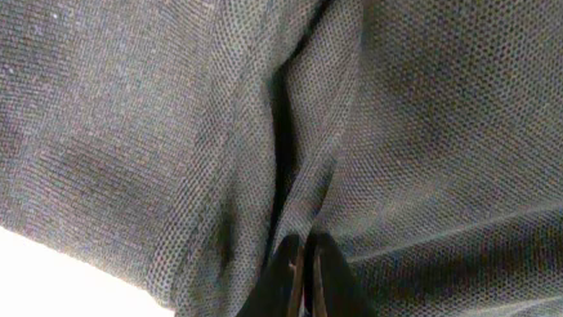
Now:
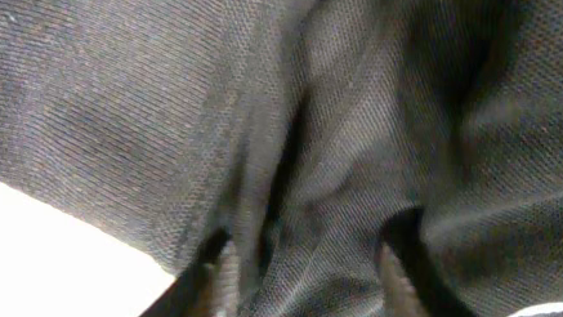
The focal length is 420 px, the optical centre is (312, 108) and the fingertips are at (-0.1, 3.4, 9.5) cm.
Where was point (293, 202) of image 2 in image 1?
[278, 239]
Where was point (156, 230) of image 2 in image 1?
[153, 264]
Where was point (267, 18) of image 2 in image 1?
[250, 68]
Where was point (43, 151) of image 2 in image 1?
[39, 193]
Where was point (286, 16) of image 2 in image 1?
[267, 65]
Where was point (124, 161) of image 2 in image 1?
[120, 200]
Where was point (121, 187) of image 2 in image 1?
[118, 225]
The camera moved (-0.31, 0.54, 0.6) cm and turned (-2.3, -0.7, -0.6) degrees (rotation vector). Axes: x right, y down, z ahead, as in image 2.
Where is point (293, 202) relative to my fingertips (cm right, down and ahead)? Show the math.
In image 1: (278, 239)
Lens distortion: small
Without the rotation = (278, 239) rotated by (2.3, 0.7, 0.6) degrees = (282, 220)
Shift in y = 220 - 202 = 18 px
Pixels from centre = 220 - 108 = 112 px
Depth = (focal length * move down - pixels from centre * move ahead) / shift = (420 * 0.54 - 112 * 0.6) / 18 = (226.8 - 67.2) / 18 = 159.6 / 18 = 8.9 cm
Right of the camera = (x - centre x) * depth / focal length = (293 - 312) * 8.9 / 420 = -0.4 cm
Down from the camera = (y - centre y) * depth / focal length = (202 - 108) * 8.9 / 420 = 2.0 cm
From the fingertips = (right, down, depth) - fingertips = (-0.4, 2.0, 8.9) - (-0.1, 3.4, 9.5) = (-0.3, -1.4, -0.6) cm
Is that point where the fingertips would close? maybe
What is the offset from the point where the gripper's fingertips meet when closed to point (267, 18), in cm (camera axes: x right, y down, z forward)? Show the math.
In image 1: (250, 68)
Lens distortion: small
Without the rotation = (250, 68) rotated by (2.3, 0.7, 0.6) degrees = (255, 50)
Shift in y = 50 - 18 = 32 px
Pixels from centre = 50 - 108 = -58 px
Depth = (focal length * move down - pixels from centre * move ahead) / shift = (420 * 0.54 - (-58) * 0.6) / 32 = (226.8 - (-34.8)) / 32 = 261.6 / 32 = 8.2 cm
Right of the camera = (x - centre x) * depth / focal length = (267 - 312) * 8.2 / 420 = -0.9 cm
Down from the camera = (y - centre y) * depth / focal length = (18 - 108) * 8.2 / 420 = -1.8 cm
From the fingertips = (right, down, depth) - fingertips = (-0.9, -1.8, 8.2) - (-0.1, 3.4, 9.5) = (-0.8, -5.2, -1.3) cm
Is that point where the fingertips would close? no
